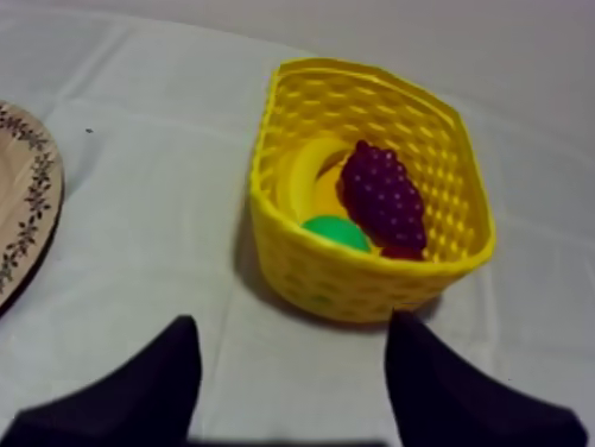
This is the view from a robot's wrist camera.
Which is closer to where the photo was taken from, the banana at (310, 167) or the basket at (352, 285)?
The basket, I think.
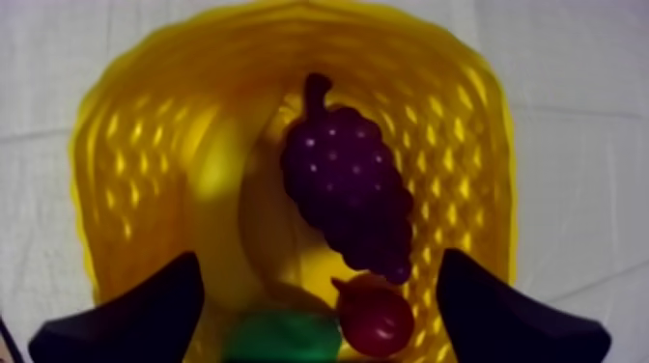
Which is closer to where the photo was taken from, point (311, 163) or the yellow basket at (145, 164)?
The yellow basket at (145, 164), I think.
